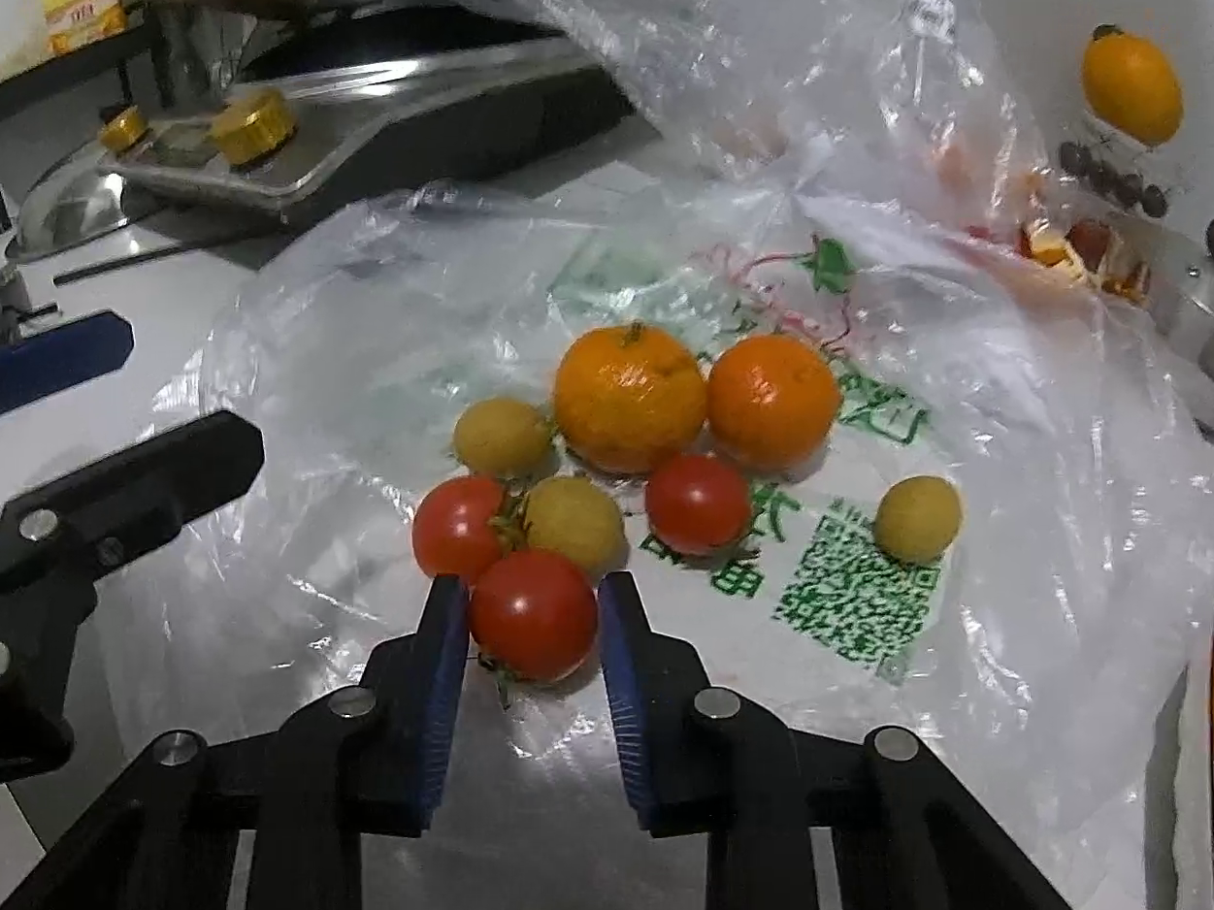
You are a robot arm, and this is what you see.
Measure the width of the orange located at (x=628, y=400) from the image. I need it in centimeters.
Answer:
4.2 cm
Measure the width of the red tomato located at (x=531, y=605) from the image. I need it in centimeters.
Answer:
2.5 cm
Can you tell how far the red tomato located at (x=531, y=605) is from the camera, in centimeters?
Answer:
11.2 cm
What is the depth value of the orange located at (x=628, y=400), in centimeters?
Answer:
15.4 cm
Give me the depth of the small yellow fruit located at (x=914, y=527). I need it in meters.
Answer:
0.134 m
